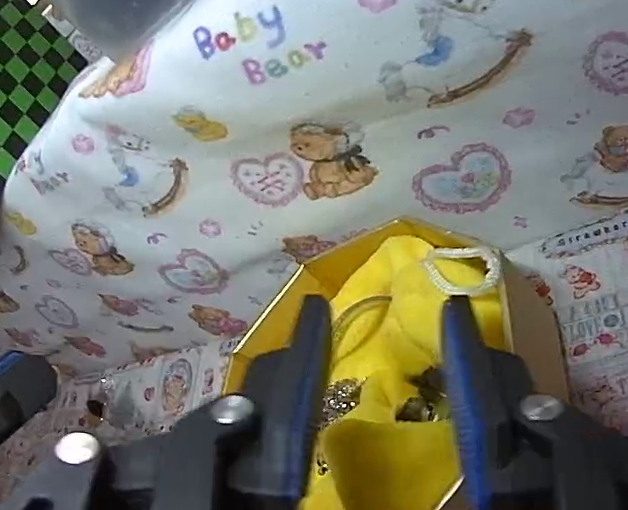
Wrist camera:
Of the dark earring at 429,389 and the spot at 268,234, is the latter farther from the camera? -> Yep.
Depth reading at the spot at 538,58, in centimetres? Roughly is fine. Don't use digits. -> Thirteen centimetres.
Of the spot at 290,206 and the spot at 436,137, which sits deeper in the scene? -> The spot at 290,206.
How far into the scene is the spot at 35,110, counting from the camera, in centimetres? Roughly is fine. Don't use digits. -> Twenty-five centimetres.
Give me the range from the camera to the spot at 605,210. Answer in centimetres. Roughly is fine. Don't use digits. -> Eighteen centimetres.
is the spot at 165,157 further away than 40 centimetres from cam -> Nope.
